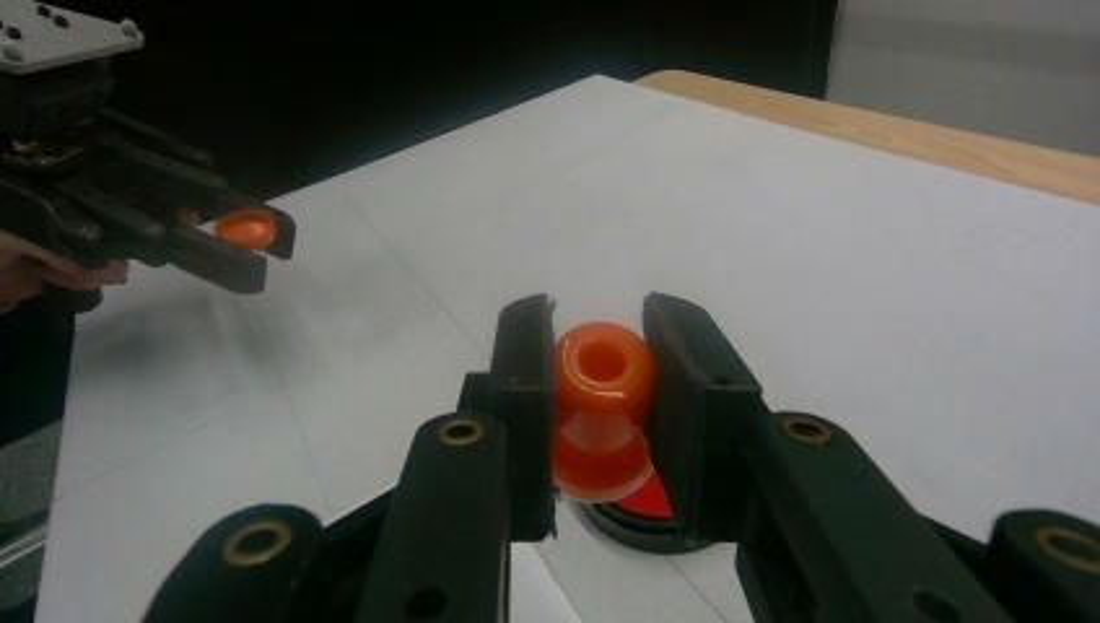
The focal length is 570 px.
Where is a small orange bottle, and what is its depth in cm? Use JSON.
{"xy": [605, 364], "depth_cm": 9.6}
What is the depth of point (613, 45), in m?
0.74
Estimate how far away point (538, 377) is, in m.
0.08
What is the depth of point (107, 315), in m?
0.37
